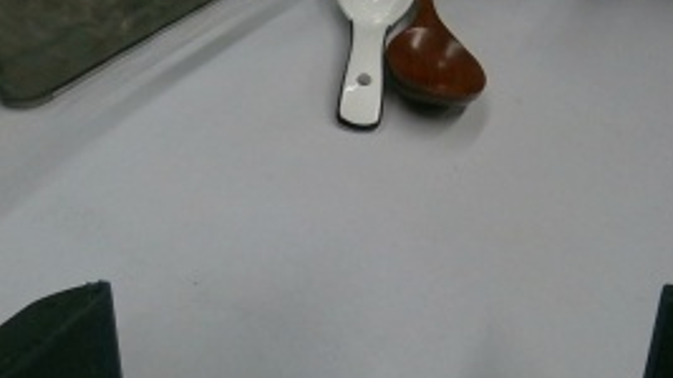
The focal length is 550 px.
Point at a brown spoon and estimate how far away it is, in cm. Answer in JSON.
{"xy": [437, 74], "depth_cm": 21.2}
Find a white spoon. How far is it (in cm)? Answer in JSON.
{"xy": [364, 1], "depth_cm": 26.0}
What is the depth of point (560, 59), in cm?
27.0
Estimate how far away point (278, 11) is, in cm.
26.9
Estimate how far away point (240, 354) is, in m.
0.145
